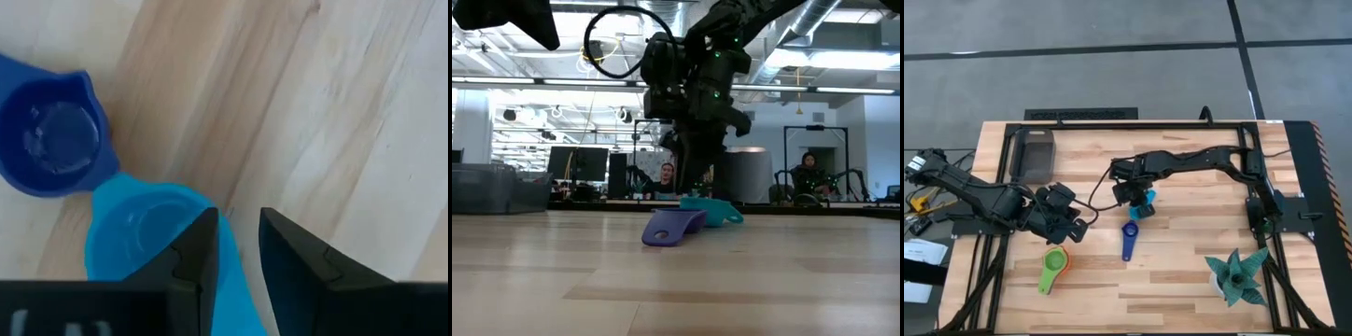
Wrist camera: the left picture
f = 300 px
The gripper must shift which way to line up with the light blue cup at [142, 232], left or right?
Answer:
Left
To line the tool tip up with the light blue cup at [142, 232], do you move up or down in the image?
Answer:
Down
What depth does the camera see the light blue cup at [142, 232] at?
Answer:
13.5 cm
